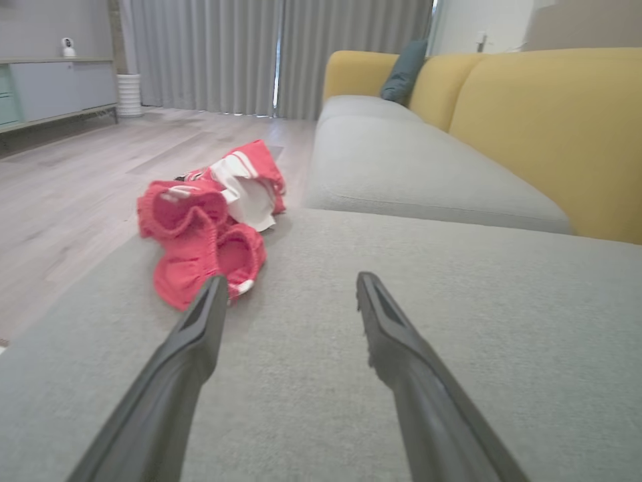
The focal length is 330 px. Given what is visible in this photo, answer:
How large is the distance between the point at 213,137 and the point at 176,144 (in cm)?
36.6

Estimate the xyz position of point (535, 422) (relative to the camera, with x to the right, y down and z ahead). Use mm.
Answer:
(143, 121, 220)

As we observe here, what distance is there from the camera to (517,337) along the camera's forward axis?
28.3 centimetres

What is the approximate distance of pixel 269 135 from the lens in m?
2.799

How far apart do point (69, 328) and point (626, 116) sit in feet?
3.208

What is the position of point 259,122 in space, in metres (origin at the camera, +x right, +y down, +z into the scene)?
(-0.625, -1.190, 3.297)

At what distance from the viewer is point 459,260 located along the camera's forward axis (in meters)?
0.389

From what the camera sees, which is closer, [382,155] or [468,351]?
[468,351]

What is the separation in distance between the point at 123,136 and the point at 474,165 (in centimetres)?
243.4

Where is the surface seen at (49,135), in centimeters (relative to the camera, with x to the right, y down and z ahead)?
(-197.8, -77.9, 220.1)

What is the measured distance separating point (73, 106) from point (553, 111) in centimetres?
272.4

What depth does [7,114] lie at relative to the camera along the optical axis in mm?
1655

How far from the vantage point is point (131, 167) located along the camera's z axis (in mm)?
1736

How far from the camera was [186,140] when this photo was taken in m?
2.372

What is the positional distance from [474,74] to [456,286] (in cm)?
144.2

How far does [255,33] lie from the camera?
334.8 cm

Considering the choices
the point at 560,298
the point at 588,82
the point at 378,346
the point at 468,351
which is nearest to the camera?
the point at 378,346

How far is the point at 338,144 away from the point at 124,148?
1.718 metres

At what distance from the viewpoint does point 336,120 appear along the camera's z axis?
144.9cm

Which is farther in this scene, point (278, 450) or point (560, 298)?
point (560, 298)

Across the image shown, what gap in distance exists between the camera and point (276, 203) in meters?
0.468

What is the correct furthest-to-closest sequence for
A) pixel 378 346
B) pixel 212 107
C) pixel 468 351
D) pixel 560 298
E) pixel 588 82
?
1. pixel 212 107
2. pixel 588 82
3. pixel 560 298
4. pixel 468 351
5. pixel 378 346
